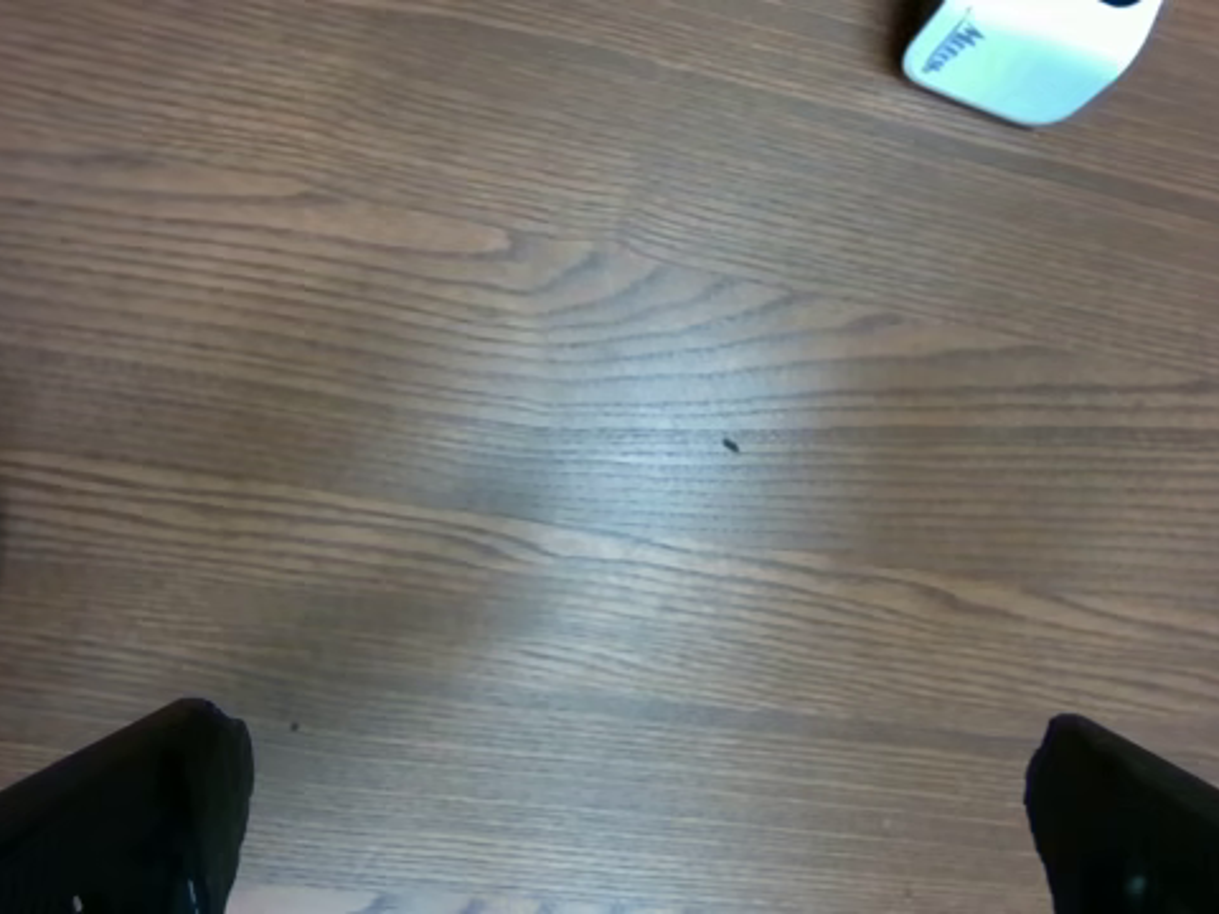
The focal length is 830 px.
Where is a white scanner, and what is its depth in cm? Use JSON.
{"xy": [1017, 59], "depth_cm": 35.8}
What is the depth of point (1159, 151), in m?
0.421
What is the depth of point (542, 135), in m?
0.359
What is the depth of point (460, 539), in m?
0.350
